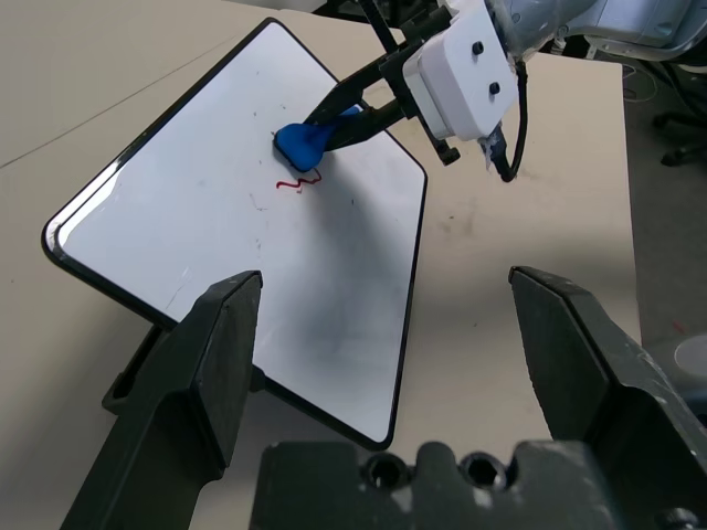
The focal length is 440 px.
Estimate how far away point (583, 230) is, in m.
0.391
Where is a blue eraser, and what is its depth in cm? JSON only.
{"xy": [301, 142], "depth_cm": 29.0}
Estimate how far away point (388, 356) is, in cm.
27.8
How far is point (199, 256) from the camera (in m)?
0.212
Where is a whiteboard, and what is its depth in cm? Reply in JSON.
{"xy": [190, 210], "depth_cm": 22.0}
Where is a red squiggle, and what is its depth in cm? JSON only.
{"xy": [301, 181], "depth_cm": 29.1}
